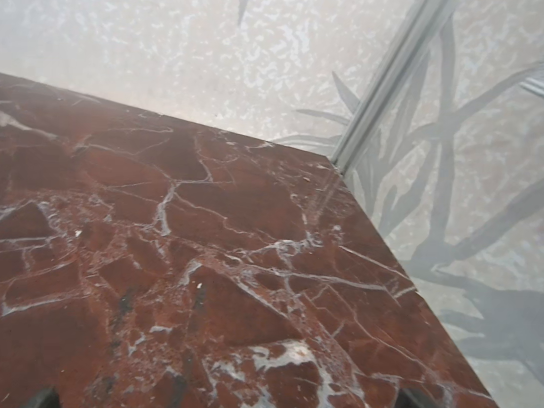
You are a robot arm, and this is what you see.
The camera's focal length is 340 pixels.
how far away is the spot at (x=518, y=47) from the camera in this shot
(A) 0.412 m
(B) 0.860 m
(A) 0.412 m

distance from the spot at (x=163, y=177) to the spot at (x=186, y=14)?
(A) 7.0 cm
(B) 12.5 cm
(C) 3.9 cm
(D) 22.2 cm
(D) 22.2 cm

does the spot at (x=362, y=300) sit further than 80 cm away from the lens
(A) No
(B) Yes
(A) No

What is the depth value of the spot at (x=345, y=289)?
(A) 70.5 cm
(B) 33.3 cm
(B) 33.3 cm

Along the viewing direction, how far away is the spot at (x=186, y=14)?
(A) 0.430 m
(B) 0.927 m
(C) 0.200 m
(A) 0.430 m

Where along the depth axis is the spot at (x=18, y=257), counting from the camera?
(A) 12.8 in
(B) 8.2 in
(B) 8.2 in

